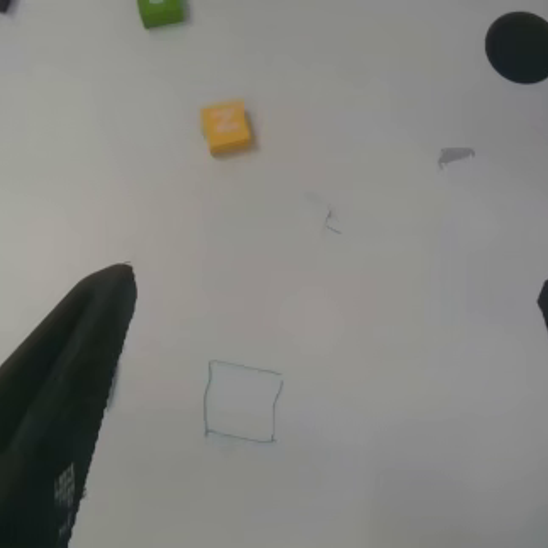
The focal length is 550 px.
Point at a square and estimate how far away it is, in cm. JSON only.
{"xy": [243, 389], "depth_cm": 37.2}
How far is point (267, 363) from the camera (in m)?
0.375
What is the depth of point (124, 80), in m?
0.394
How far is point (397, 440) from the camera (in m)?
0.374
